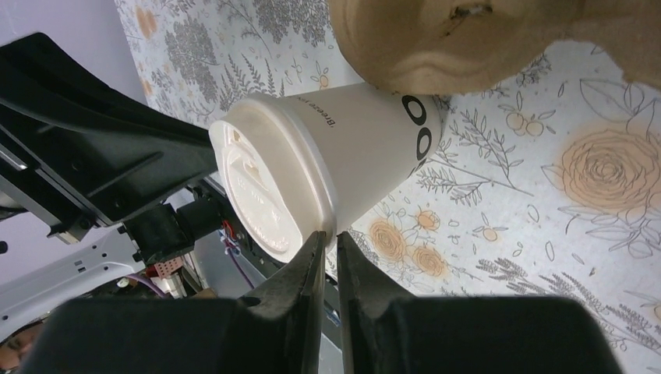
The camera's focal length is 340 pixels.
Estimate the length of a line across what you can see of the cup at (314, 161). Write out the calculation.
Physical span ≈ 13.6 cm
Edges: (227, 193), (440, 116)
Span in the image = sqrt((440 - 227)^2 + (193 - 116)^2) = 226 px
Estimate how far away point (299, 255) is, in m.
0.108
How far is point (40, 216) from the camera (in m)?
0.183
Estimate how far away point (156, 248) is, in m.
0.493
